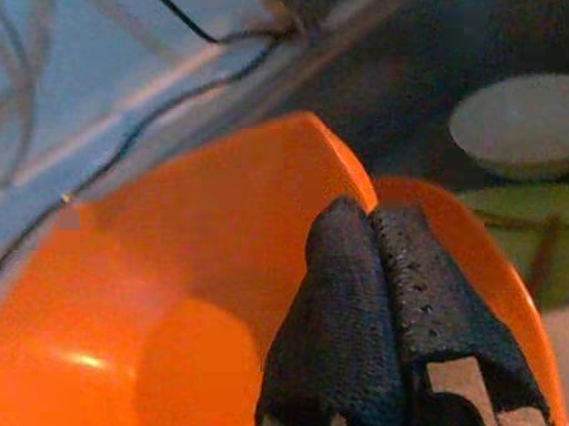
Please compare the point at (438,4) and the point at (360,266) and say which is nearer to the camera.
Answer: point at (360,266)
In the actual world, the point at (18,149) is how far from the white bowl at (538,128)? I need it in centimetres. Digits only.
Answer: 48.3
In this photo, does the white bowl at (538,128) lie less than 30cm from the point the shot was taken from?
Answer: no
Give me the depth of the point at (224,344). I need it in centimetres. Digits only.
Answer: 25.2
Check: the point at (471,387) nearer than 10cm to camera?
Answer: yes
